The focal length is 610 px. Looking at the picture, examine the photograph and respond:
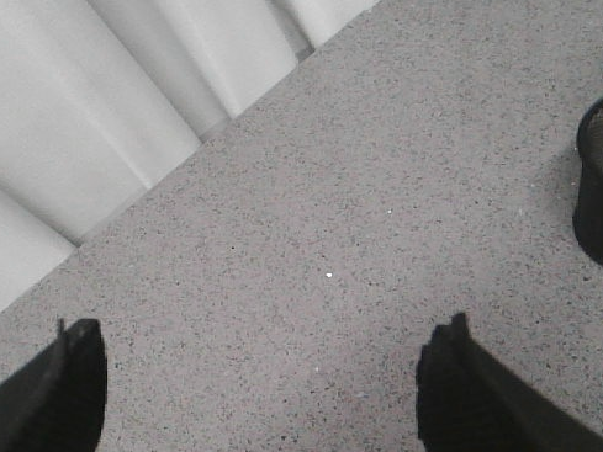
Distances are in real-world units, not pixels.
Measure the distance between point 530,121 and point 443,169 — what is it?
0.08m

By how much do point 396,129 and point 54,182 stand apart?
306 millimetres

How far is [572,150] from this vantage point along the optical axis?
1.581 ft

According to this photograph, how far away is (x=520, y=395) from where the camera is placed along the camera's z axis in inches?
3.57

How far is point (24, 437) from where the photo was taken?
0.251 ft

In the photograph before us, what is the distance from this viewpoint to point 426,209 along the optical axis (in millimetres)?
489

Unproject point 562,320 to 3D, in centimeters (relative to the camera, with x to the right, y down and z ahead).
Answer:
(17.1, 6.2, 41.8)

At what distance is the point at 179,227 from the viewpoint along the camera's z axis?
21.53 inches

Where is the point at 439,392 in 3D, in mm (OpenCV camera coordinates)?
(23, 28, 107)

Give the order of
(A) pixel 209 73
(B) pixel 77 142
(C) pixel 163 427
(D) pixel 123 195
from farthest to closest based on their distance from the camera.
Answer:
(D) pixel 123 195 > (A) pixel 209 73 > (B) pixel 77 142 > (C) pixel 163 427

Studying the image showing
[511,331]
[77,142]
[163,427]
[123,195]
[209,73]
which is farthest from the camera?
[123,195]

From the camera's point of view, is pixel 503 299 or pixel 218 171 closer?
pixel 503 299

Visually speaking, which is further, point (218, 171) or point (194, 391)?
point (218, 171)

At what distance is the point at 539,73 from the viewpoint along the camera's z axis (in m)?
0.53

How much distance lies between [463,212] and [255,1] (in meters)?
0.26

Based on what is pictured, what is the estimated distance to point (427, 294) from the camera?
1.483 feet

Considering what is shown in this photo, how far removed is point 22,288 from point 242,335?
22.3 centimetres

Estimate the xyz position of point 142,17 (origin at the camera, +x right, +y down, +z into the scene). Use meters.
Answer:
(-0.130, -0.170, 0.482)

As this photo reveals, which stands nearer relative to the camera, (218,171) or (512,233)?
(512,233)

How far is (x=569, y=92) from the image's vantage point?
1.674ft

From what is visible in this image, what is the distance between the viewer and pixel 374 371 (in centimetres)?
43.5

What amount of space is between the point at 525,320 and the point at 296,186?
21.4 centimetres

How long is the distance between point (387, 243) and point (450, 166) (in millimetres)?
85
